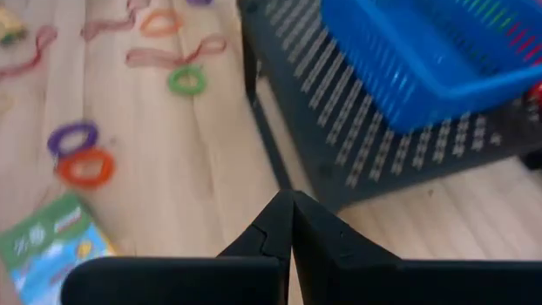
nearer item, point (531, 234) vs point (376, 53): point (376, 53)
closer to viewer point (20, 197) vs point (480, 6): point (480, 6)
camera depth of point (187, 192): 0.309 m
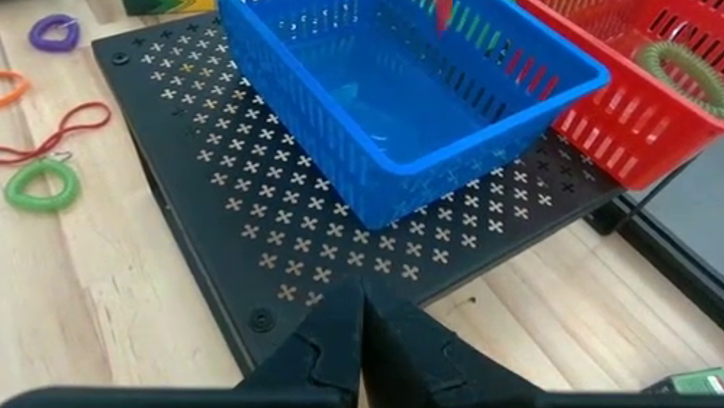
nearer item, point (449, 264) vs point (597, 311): point (449, 264)
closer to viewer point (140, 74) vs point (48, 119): point (140, 74)
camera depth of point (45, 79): 0.416 m
